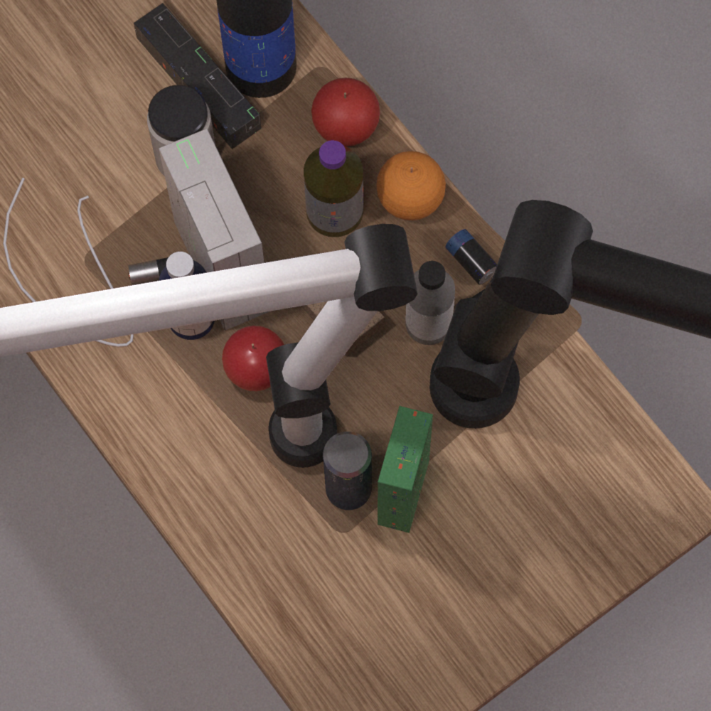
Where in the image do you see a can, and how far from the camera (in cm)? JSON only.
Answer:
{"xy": [348, 470], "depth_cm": 232.1}

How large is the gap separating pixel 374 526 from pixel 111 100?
63.2 centimetres

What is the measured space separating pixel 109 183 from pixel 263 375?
337 mm

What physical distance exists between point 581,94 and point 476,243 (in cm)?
102.9

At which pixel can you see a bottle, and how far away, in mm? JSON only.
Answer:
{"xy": [431, 304], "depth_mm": 2406}

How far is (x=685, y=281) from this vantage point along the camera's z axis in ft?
6.79

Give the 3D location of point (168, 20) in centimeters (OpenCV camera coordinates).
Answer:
(-22.9, -41.0, 262.2)

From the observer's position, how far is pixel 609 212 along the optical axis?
341.4 cm

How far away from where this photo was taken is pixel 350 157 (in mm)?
2454

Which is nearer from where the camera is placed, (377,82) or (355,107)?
(355,107)

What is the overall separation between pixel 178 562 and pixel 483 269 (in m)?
0.92

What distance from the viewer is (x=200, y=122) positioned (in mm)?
2477

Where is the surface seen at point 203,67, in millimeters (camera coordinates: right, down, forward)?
(-185, -351, 2600)

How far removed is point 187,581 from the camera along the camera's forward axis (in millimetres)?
3208

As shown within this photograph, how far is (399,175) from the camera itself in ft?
8.23

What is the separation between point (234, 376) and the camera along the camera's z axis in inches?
96.44

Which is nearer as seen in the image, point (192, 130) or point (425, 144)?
point (192, 130)

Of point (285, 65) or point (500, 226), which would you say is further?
point (500, 226)

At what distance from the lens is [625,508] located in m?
2.44
